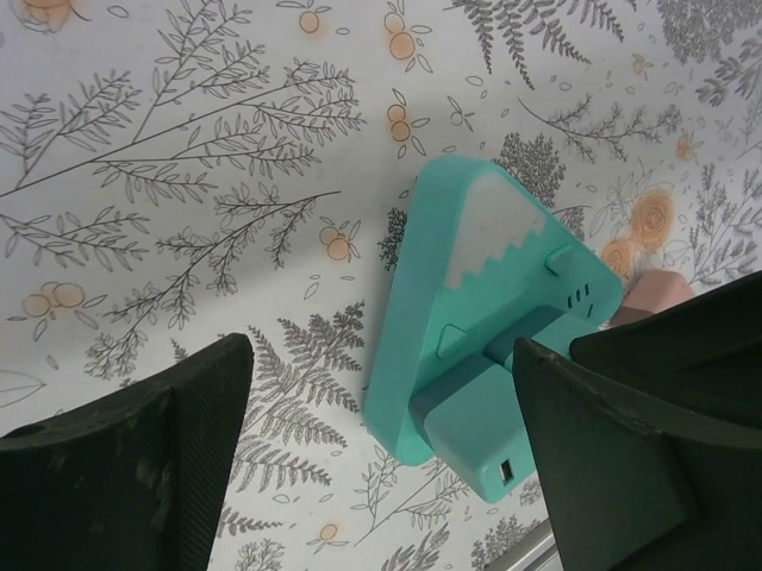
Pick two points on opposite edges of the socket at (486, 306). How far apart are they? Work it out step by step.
Physical span ≈ 12.7 cm
Edge pixels: (407, 464), (539, 201)
Span in pixels = √((539 - 407)² + (464 - 201)²) = 294 px
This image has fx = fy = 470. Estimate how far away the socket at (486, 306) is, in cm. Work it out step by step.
Distance = focal length · physical span / span in pixels = 470 · 12.7 / 294 = 20.3 cm
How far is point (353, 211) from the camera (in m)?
0.210
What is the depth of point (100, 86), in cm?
16.3
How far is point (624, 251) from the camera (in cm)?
29.0
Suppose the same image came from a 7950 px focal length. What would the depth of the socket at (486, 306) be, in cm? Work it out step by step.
Distance = focal length · physical span / span in pixels = 7950 · 12.7 / 294 = 343.4 cm
